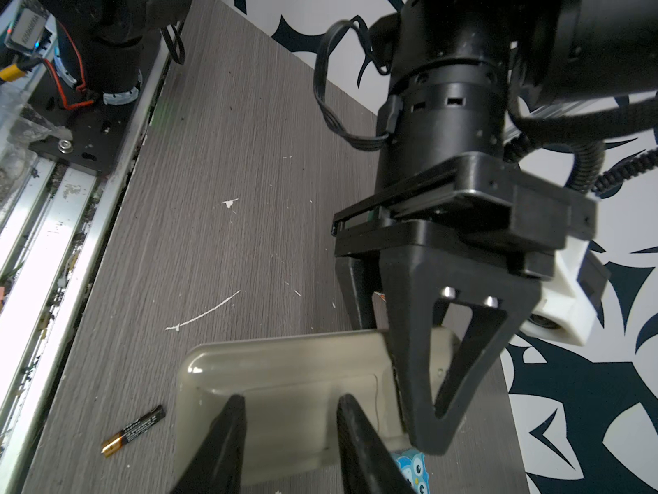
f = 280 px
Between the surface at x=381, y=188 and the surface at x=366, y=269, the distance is 3.9 centimetres.
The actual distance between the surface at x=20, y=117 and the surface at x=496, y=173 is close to 33.1 centimetres.
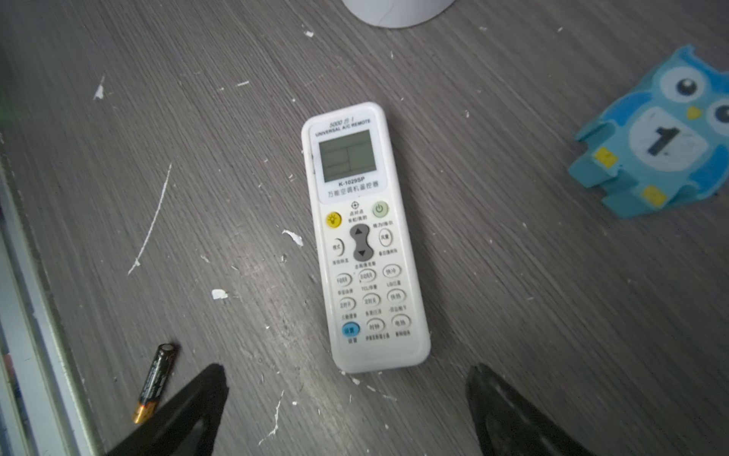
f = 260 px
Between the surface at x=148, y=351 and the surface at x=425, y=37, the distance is 26.5 centimetres.
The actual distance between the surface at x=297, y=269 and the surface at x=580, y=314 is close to 15.4 centimetres.
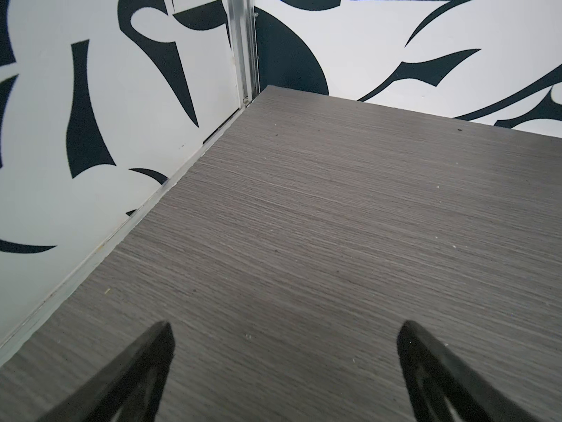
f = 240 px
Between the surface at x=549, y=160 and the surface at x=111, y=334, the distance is 48.2 centimetres.
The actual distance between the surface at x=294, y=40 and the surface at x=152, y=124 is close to 26.6 centimetres.
